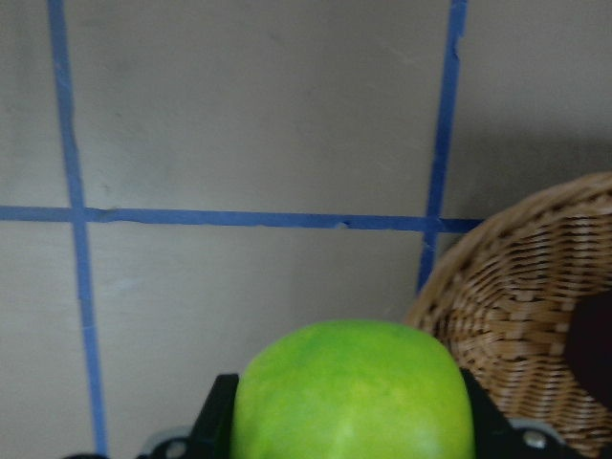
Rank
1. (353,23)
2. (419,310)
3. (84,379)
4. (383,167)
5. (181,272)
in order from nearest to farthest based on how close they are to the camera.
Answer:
(419,310) < (353,23) < (383,167) < (181,272) < (84,379)

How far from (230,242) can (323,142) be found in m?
0.09

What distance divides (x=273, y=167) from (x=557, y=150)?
18.4 centimetres

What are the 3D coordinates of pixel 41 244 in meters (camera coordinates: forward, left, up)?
(0.304, 0.182, -0.010)

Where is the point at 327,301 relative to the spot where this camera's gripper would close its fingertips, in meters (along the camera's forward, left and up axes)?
(0.156, -0.002, 0.006)

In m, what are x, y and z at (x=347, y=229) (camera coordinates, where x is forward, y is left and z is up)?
(0.301, -0.027, 0.000)

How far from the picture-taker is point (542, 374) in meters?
0.32

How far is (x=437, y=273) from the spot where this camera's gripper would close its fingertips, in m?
0.10

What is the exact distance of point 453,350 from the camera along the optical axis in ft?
1.02

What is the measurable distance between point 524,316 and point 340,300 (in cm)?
12.6

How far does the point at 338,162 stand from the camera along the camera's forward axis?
0.29m

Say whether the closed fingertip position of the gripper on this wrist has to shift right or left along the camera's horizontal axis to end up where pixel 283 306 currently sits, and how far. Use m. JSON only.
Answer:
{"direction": "left", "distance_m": 0.029}

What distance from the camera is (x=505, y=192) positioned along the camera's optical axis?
295 mm

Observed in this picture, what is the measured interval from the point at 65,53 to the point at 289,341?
0.23 m

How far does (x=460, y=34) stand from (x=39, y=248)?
1.007 feet

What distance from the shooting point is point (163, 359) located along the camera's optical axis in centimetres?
32.9

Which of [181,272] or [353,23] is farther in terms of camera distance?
[181,272]

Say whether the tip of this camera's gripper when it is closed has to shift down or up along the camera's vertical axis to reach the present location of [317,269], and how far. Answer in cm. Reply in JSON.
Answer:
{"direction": "up", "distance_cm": 3.0}

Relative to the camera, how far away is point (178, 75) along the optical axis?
0.27m

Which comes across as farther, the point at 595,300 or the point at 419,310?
the point at 595,300

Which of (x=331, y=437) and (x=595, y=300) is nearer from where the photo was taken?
(x=331, y=437)

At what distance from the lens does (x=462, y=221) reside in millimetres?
300

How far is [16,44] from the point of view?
0.877 feet

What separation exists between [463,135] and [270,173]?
0.13 meters

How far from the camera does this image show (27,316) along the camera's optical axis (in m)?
0.32

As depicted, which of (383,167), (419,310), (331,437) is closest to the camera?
(331,437)

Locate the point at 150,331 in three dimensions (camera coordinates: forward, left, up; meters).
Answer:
(0.323, 0.114, -0.074)
